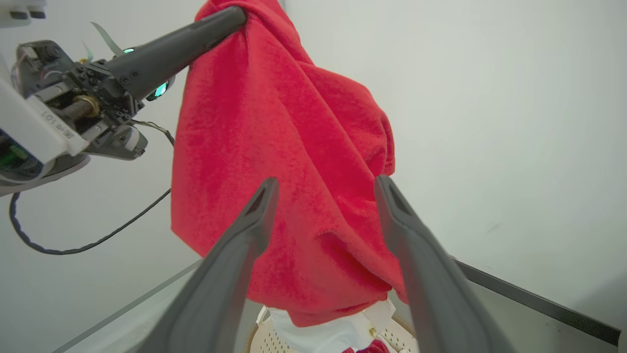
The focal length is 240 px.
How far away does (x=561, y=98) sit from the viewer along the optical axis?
1.220 feet

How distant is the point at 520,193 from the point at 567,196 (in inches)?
2.73

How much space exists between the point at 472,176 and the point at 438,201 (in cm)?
10.6

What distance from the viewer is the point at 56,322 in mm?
576

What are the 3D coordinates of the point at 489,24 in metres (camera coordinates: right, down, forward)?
(0.305, -0.259, 0.406)

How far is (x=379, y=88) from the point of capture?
601mm

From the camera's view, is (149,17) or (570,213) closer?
(570,213)

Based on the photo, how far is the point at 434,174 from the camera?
0.578 meters

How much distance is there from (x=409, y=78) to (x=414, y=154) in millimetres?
178

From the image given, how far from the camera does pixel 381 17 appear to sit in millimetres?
533

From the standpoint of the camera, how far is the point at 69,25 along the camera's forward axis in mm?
490

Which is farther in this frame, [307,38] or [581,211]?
[307,38]

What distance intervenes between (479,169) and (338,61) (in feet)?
1.437

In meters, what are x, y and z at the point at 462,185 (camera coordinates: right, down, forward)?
(0.335, 0.025, 0.539)

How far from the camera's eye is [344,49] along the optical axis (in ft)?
2.066

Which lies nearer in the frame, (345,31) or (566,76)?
(566,76)

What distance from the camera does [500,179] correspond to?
480 mm
